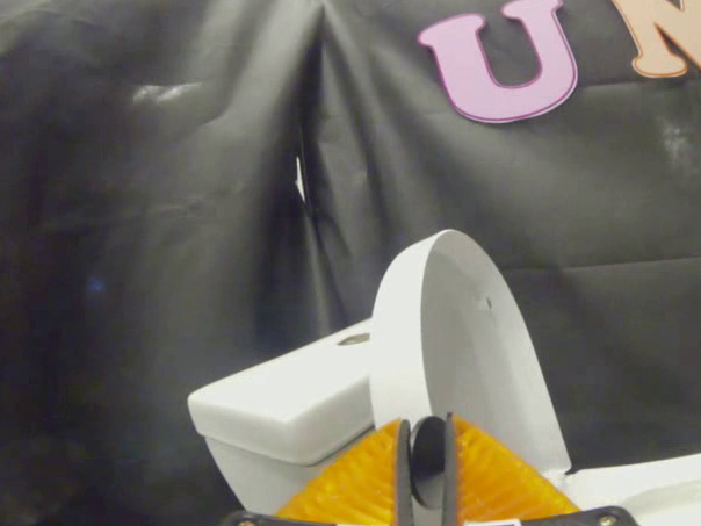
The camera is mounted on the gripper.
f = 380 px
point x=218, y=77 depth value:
24.5 inches
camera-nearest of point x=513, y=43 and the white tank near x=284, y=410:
The white tank near x=284, y=410
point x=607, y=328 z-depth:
20.8 inches
